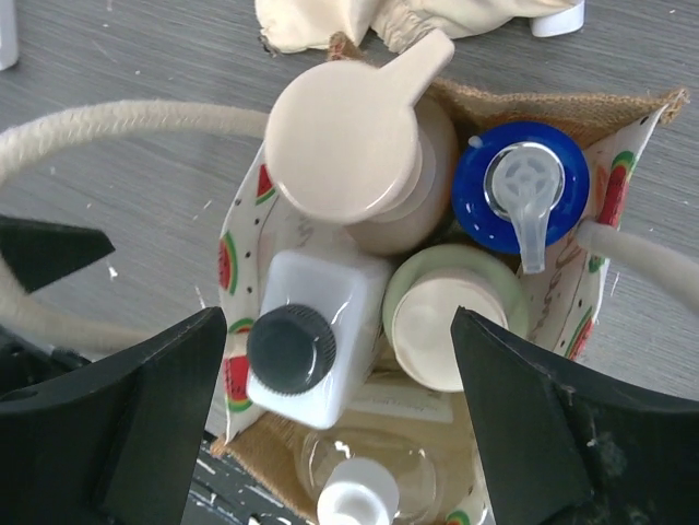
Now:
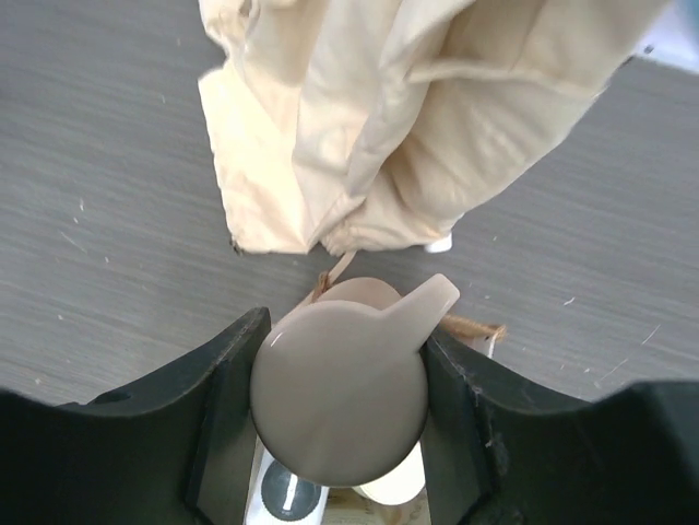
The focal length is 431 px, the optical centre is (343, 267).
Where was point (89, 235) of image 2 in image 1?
[118, 43]
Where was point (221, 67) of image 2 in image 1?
out of view
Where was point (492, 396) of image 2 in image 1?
on the gripper
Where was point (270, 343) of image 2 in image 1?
moved
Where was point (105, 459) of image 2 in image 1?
on the gripper
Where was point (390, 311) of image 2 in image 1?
moved
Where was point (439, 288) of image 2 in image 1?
moved
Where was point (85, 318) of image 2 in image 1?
[122, 141]
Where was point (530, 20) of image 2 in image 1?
out of view
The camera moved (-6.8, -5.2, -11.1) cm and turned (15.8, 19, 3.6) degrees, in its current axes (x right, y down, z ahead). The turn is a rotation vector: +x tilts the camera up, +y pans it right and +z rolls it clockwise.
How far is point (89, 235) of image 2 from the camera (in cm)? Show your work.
Match in image 1: (118, 43)
Lens distortion: small
Corrected for the turn = (118, 43) rotated by (-15.8, -19, -3.6) degrees = (-83, 161)
Shift in x = -83 - 89 = -172 px
Pixels from centre = -83 - 343 = -426 px
Depth = (focal length × move right - pixels from centre × move ahead) / shift = (431 × (-6.8) - (-426) × (-11.1)) / (-172) = (-2930.8 - 4728.6) / (-172) = -7659.4 / (-172) = 44.5 cm
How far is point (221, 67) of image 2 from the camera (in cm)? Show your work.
Match in image 1: out of view, so can't triangulate
Depth by eye ≈ 47.9 cm
